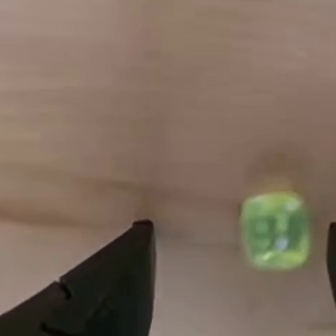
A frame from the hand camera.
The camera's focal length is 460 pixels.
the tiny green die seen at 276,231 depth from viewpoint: 4 inches
